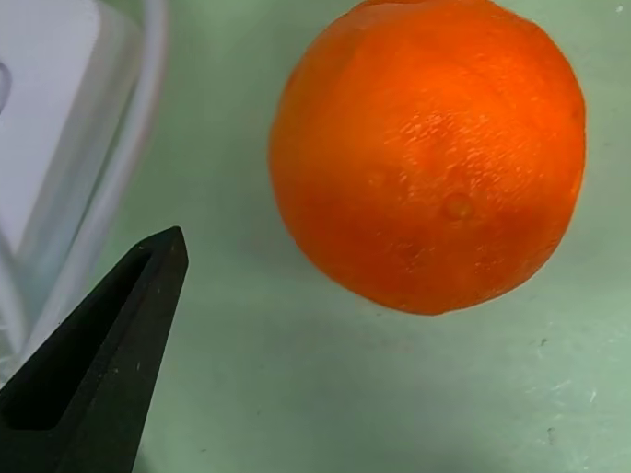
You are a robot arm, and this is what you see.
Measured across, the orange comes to 7.1 centimeters.
